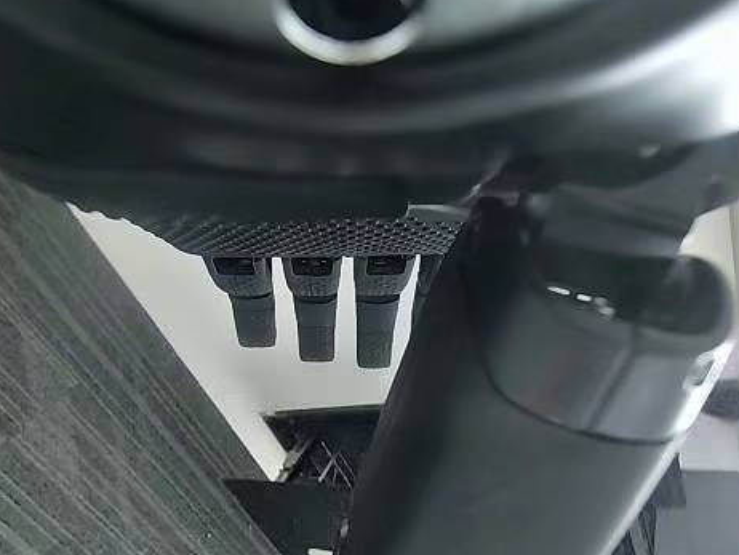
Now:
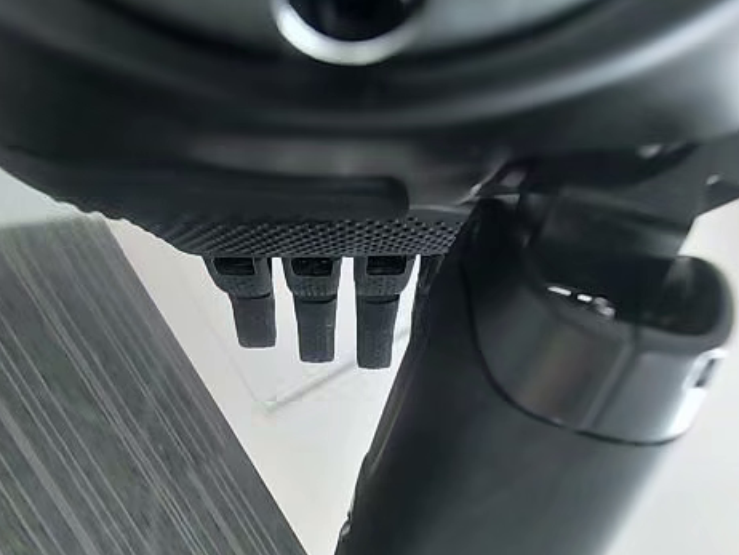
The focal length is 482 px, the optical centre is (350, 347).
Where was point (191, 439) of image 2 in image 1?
out of view
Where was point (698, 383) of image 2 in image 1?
on the gripper
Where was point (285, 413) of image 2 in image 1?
hidden
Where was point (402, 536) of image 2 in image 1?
on the gripper
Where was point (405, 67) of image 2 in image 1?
on the gripper
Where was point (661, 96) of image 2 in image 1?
on the gripper
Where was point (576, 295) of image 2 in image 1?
on the gripper
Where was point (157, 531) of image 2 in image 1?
out of view
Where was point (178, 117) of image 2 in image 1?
on the gripper
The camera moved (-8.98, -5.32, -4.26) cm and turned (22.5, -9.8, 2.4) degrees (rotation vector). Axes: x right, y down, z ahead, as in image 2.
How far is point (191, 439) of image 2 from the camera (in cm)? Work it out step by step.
In image 1: out of view, so can't triangulate
Estimated depth ≈ 69.3 cm
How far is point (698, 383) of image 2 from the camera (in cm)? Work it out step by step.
In image 1: it moves with the camera, so can't triangulate
Estimated depth ≈ 5.4 cm
